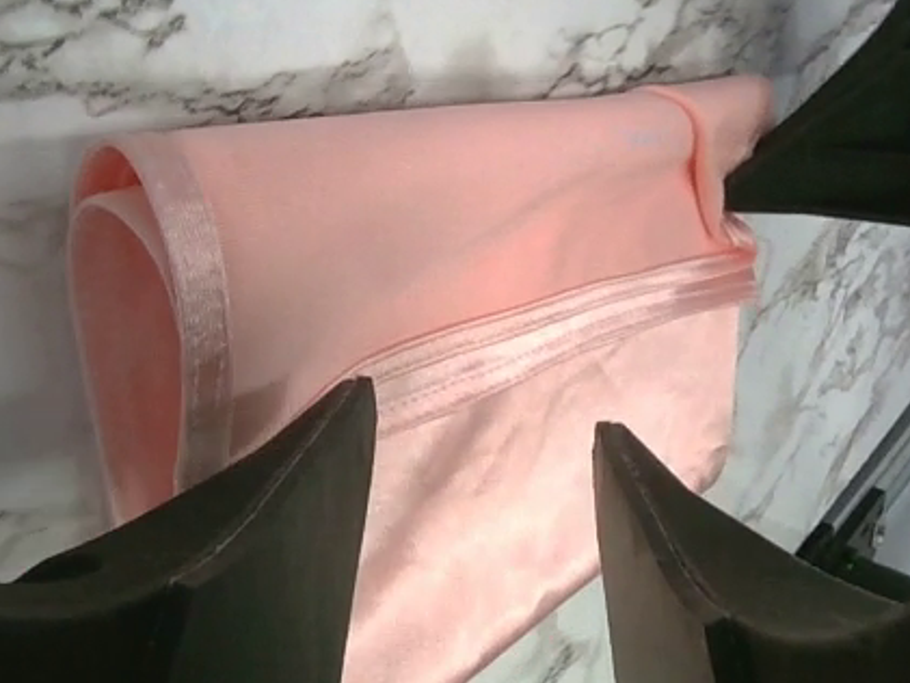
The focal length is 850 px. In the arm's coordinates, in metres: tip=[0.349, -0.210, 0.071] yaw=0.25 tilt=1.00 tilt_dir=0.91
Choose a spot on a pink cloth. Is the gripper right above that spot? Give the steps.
Pink cloth: pixel (530, 271)
Spot straight below the gripper: (363, 396)
Offset right in the image ≈ 0.068 m
Offset up in the image ≈ 0.009 m
Image right, in the arm's axes = (cos(yaw), sin(yaw)) = (cos(0.25), sin(0.25)) = (0.969, 0.247)
Image up, in the arm's axes = (-sin(yaw), cos(yaw)) = (-0.247, 0.969)
Move = offset right × image right + offset up × image up = 0.068 × (0.969, 0.247) + 0.009 × (-0.247, 0.969) = (0.064, 0.026) m
New position = tip + move = (0.349, -0.210) + (0.064, 0.026) = (0.413, -0.184) m
Length of the move = √(0.064² + 0.026²) = 0.069 m
Lined up (within 0.02 m)? 0.069 ≥ 0.02, so no
